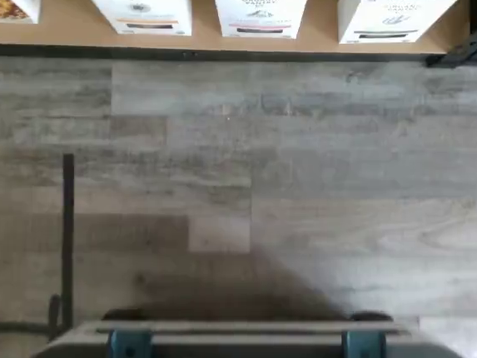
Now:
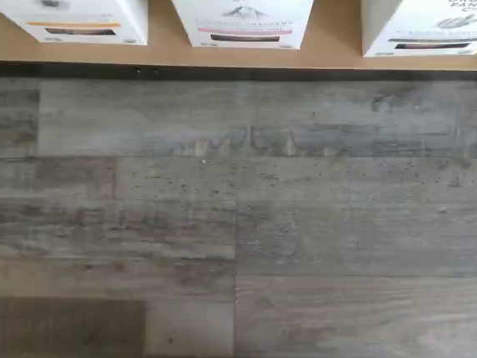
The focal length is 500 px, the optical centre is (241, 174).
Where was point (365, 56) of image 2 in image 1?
[340, 43]
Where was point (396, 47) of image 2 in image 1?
[359, 36]
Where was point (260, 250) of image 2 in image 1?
[268, 180]
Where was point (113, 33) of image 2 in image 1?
[171, 27]
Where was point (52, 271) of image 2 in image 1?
[122, 195]
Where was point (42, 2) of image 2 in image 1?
[133, 6]
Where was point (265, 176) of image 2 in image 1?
[271, 129]
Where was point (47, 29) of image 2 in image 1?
[127, 24]
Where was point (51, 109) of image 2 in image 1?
[120, 82]
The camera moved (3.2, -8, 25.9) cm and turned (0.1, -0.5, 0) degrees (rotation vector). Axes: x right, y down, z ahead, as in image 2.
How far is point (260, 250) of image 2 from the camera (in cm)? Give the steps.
Match in image 1: (268, 180)
Lens distortion: small
Corrected for the turn = (268, 180) rotated by (-0.1, 0.5, 0) degrees = (272, 181)
Shift in y = 181 - 250 = -69 px
Pixels from centre = 181 - 174 = 7 px
Depth = (focal length * move down - pixels from centre * move ahead) / shift = (500 * (-8) - 7 * 25.9) / (-69) = (-4000 - 181.3) / (-69) = -4181.3 / (-69) = 60.6 cm
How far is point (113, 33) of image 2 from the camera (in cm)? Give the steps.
Match in image 1: (171, 27)
Lens distortion: small
Corrected for the turn = (171, 27) rotated by (-0.1, 0.5, 0) degrees = (175, 28)
Shift in x = 175 - 113 = 62 px
Pixels from centre = 175 - 241 = -66 px
Depth = (focal length * move right - pixels from centre * move ahead) / shift = (500 * 3.2 - (-66) * 25.9) / 62 = (1600 - (-1709.4)) / 62 = 3309.4 / 62 = 53.4 cm
